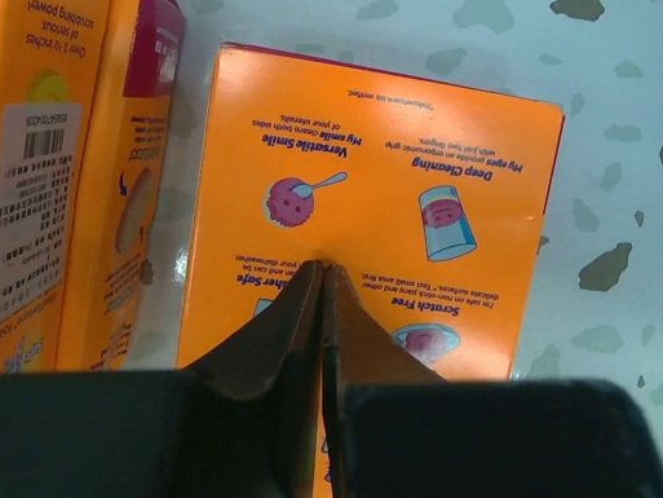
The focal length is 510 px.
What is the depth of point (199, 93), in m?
0.18
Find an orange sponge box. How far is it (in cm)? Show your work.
Location: (411, 181)
Edges: (197, 204), (535, 249)
Span in the image = √((535 − 197)² + (249 − 204)²) = 341 px
Physical span ≈ 10.1 cm
Depth = focal length × physical span / span in the image = 510 × 10.1 / 341 = 15.1 cm
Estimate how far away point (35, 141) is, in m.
0.11
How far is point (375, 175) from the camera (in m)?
0.15
